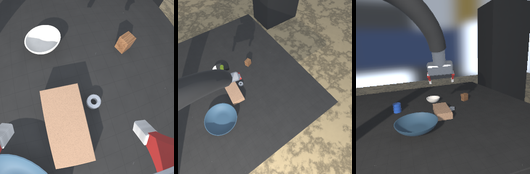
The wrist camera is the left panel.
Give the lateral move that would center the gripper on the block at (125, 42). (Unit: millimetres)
118 mm right.

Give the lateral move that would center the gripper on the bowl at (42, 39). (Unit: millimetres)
74 mm left.

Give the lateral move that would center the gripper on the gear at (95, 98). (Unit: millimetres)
45 mm right.

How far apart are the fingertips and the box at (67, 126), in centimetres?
About 13 cm.

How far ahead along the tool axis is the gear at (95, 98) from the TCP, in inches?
About 6 in.

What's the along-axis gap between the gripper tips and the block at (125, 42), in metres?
About 0.19 m.

